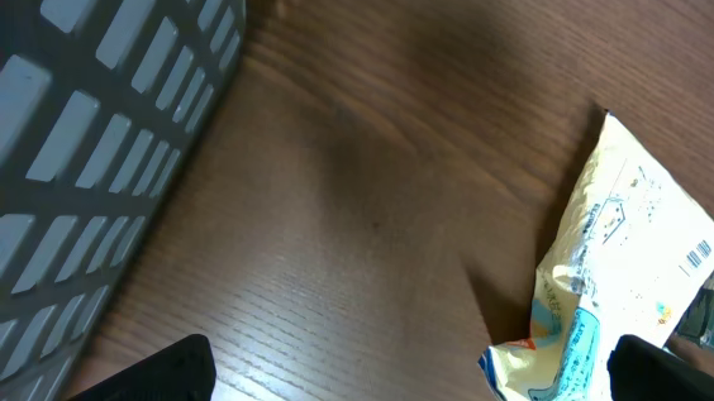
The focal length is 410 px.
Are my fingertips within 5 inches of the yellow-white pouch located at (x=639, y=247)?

no

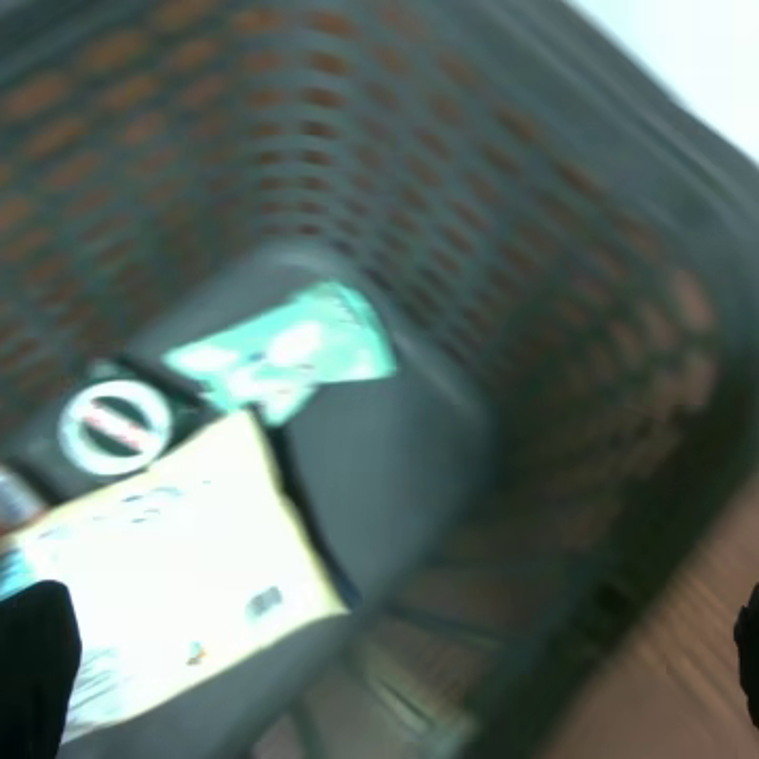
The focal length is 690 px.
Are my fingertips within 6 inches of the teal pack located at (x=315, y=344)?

no

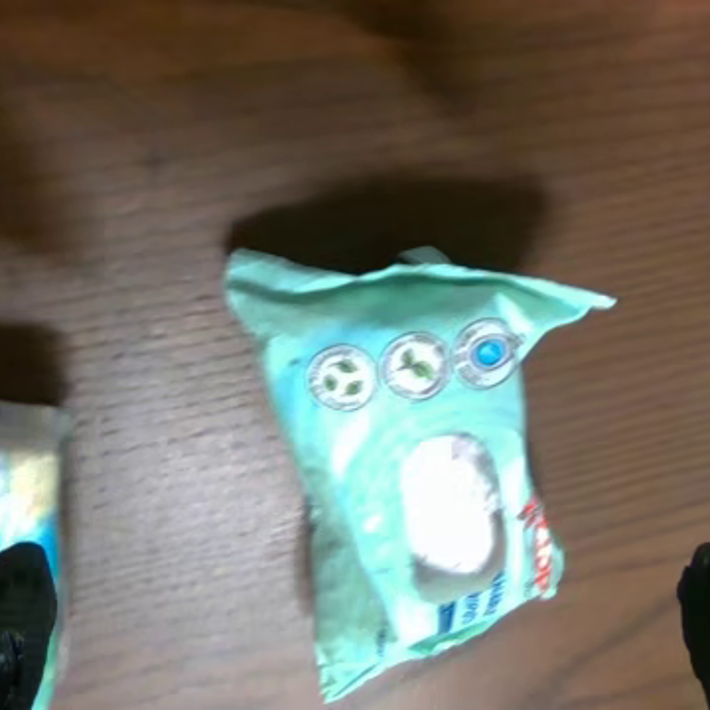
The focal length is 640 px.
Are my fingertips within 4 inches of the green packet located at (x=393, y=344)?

yes

